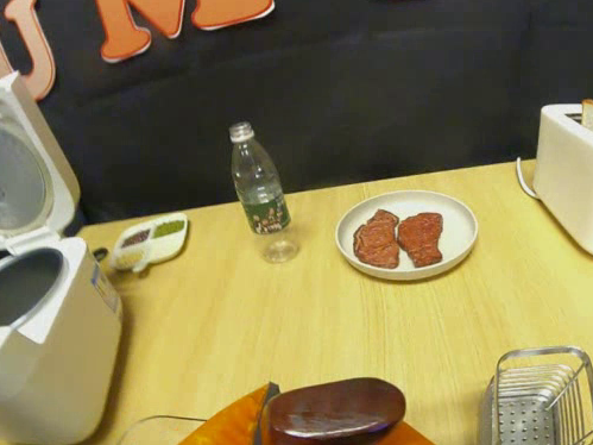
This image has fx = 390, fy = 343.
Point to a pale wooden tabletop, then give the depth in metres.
<364, 307>, 0.44 m
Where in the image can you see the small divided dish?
<150, 242>
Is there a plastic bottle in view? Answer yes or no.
Yes.
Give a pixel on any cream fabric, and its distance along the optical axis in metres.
No cream fabric in view.
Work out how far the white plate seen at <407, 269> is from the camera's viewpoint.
0.47 m.
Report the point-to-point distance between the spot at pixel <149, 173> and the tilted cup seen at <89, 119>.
Not visible.
